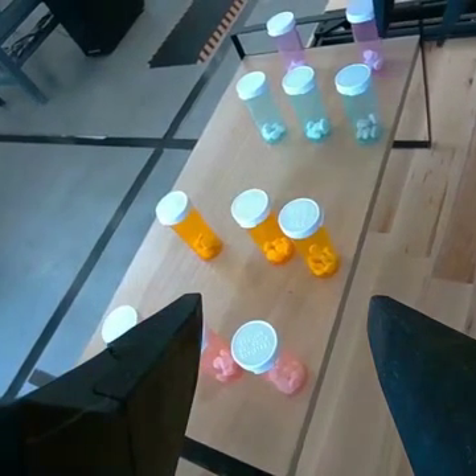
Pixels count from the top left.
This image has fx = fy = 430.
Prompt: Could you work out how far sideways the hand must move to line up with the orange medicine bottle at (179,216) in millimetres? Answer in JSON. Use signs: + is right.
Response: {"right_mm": -65}

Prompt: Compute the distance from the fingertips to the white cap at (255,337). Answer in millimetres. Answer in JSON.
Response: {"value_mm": 125}

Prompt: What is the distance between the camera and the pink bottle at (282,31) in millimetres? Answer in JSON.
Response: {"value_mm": 397}

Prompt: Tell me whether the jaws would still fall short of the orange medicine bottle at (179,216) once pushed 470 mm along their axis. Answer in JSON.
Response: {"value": false}

